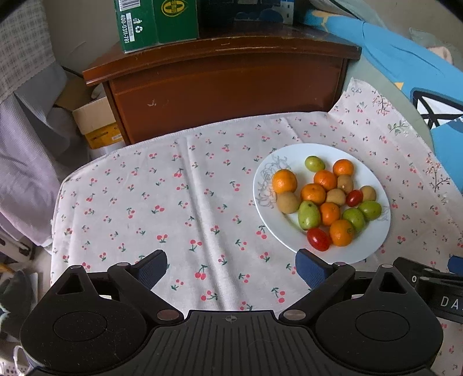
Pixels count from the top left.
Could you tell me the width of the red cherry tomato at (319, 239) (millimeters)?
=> about 20 millimeters
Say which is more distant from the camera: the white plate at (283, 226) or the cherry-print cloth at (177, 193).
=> the cherry-print cloth
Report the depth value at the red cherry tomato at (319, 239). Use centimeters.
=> about 21.6 centimeters
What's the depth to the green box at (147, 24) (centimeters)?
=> about 20.2 centimeters
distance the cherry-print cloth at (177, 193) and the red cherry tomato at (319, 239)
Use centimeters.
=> about 19.1 centimeters
